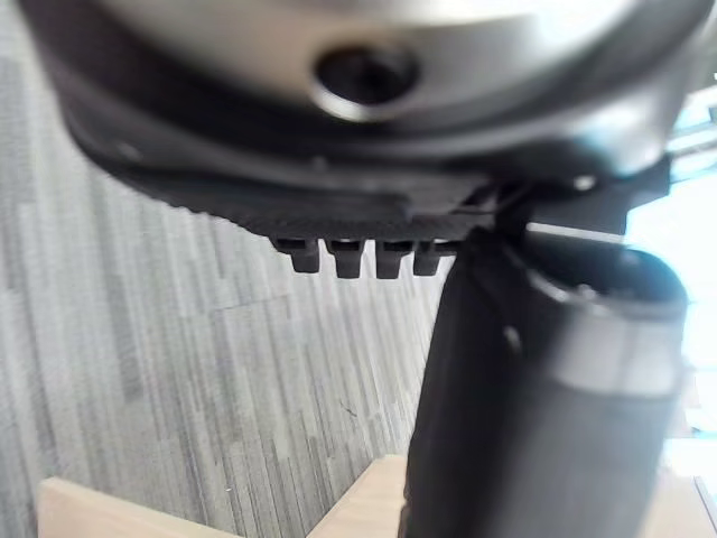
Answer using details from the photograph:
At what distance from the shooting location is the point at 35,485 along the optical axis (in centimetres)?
49.1

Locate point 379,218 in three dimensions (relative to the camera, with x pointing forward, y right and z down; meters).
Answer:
(0.067, 0.001, -0.014)

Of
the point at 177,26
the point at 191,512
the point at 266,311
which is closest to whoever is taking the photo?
the point at 177,26

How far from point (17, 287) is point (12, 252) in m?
0.055

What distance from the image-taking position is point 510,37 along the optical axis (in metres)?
0.043

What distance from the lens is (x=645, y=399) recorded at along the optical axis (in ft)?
0.160

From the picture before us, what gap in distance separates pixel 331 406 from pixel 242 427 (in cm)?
32.1

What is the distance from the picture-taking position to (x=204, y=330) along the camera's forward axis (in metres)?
0.751

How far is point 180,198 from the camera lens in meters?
0.058

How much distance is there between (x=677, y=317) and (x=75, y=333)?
29.69 inches

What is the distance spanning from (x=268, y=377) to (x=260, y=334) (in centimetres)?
11.4

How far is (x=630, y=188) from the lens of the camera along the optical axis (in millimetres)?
51

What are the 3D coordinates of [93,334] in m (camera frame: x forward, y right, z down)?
(0.581, -0.489, 0.082)

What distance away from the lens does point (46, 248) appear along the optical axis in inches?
21.40

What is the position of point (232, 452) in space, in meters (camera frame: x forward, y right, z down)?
(0.768, -0.324, 0.378)

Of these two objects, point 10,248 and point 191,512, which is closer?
point 10,248

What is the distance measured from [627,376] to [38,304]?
2.443 feet

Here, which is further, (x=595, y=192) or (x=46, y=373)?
(x=46, y=373)

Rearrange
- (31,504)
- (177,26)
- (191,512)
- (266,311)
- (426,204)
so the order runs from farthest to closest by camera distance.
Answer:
(266,311)
(191,512)
(31,504)
(426,204)
(177,26)

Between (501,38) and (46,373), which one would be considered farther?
(46,373)

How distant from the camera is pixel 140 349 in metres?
0.641

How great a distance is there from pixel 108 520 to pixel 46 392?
295 mm

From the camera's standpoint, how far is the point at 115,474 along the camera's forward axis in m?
0.579
